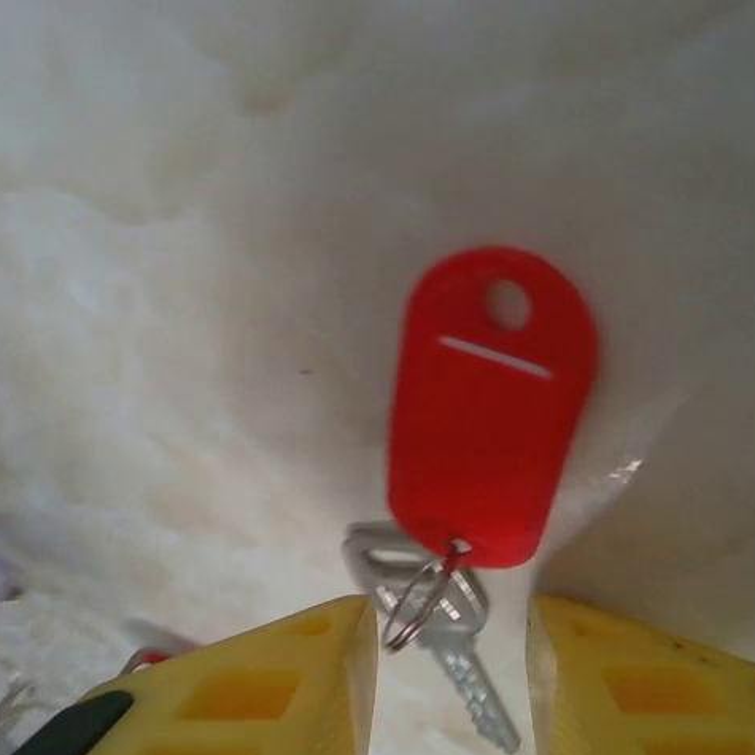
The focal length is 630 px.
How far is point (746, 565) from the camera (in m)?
0.07
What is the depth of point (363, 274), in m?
0.08
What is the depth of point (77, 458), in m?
0.14
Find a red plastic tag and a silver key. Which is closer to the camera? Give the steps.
Red plastic tag: at (488, 393), depth ≈ 7.2 cm
Silver key: at (387, 560), depth ≈ 10.6 cm
Depths: 7.2 < 10.6
Closer: red plastic tag
